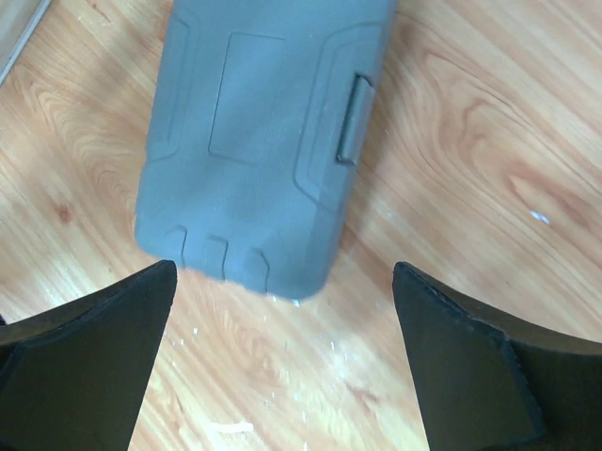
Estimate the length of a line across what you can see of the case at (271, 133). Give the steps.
Real span ≈ 12.0 cm
Opposite edges: (153, 106), (359, 153)
Apparent span = √((359 − 153)² + (153 − 106)²) = 211 px
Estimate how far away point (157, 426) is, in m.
0.277
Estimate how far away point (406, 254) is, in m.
0.220
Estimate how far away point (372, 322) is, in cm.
22.8
